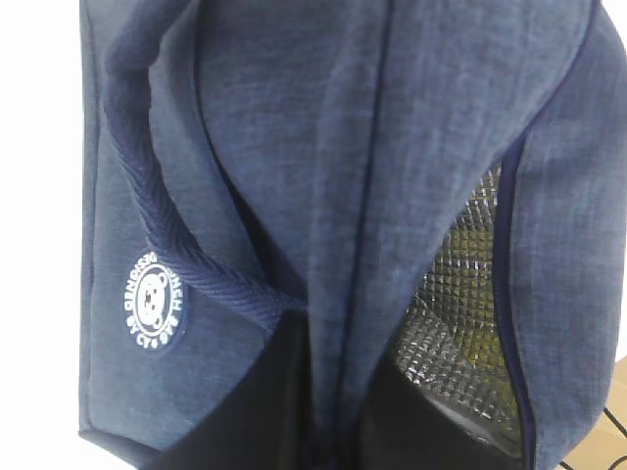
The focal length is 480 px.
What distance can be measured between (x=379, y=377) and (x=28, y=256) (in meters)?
0.27

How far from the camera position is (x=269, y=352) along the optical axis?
0.10 metres

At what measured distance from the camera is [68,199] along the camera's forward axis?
0.29 meters

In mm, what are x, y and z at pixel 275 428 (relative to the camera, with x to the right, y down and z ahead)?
(-6, 31, 71)

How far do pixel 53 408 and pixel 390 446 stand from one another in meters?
0.30

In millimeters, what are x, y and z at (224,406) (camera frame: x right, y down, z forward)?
(-14, 30, 78)

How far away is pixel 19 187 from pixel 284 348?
0.835ft

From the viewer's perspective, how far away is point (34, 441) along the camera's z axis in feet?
0.96

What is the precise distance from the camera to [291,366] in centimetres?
9.0

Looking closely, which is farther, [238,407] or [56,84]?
[56,84]

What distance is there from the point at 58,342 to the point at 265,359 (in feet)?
0.83

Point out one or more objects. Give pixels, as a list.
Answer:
- lunch bag [294, 146]

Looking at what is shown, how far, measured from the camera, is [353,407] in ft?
0.28

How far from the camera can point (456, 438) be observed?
6.9cm

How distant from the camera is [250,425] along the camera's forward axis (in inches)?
2.82

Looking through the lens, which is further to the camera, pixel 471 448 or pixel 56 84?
pixel 56 84

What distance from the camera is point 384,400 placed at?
0.262 ft
